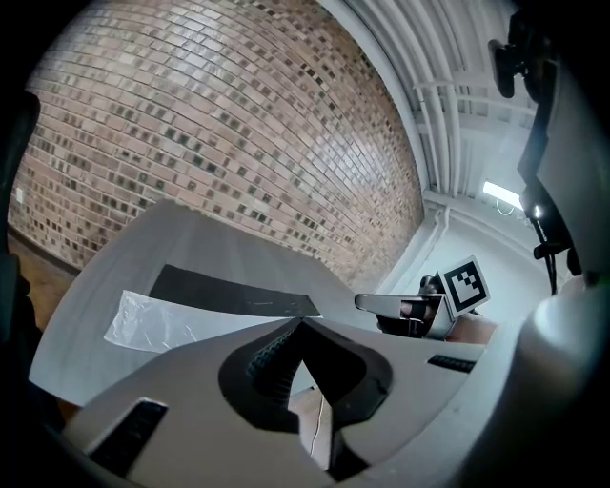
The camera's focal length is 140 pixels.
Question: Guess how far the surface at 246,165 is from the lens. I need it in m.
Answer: around 0.660m

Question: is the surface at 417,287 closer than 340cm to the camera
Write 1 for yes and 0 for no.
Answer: 1

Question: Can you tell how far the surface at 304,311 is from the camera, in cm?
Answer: around 46.0cm

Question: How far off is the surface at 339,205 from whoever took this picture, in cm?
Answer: around 110.3cm

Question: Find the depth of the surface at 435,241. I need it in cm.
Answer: around 202.6cm

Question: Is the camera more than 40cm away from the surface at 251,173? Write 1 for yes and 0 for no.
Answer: 1

